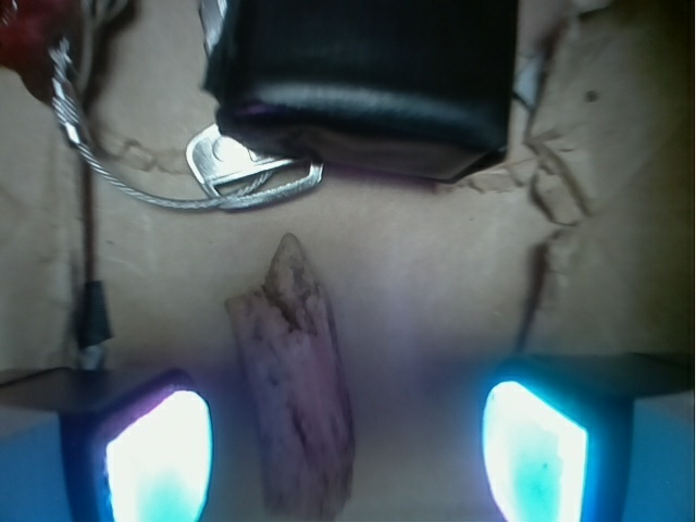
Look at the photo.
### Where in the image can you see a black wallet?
[364, 76]

